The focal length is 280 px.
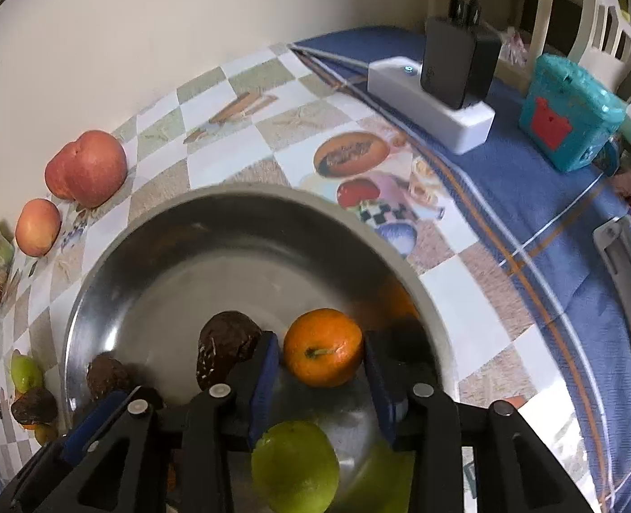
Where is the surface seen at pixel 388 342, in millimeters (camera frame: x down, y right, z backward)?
(40, 34, -122)

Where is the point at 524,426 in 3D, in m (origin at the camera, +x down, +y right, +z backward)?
(0.047, 0.058, -0.049)

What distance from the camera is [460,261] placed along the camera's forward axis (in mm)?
142

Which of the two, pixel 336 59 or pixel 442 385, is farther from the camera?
pixel 336 59

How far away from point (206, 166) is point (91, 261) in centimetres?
13.4

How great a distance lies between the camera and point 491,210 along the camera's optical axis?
0.147 meters

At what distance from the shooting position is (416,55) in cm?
25.9

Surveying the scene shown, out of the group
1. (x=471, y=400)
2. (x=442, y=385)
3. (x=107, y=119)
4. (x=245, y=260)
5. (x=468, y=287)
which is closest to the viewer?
(x=442, y=385)

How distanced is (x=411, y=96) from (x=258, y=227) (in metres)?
0.157

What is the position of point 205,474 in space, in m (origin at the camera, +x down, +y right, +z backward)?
(0.047, -0.024, -0.042)

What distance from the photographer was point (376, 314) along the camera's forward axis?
0.417 ft

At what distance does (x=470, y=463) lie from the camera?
0.088m

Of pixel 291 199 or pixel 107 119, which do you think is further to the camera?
pixel 107 119

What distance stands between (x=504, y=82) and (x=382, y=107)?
0.619 feet

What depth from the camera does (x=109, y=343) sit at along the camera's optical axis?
146 mm

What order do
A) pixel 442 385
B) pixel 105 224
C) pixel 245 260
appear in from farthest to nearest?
pixel 105 224 > pixel 245 260 > pixel 442 385

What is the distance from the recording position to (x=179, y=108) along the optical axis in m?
0.267

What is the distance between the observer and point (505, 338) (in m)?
0.118

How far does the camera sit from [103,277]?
0.144m

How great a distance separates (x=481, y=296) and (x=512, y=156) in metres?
0.126

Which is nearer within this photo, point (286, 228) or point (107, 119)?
point (286, 228)

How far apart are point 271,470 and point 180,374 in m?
0.085

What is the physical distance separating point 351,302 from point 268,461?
0.086 m
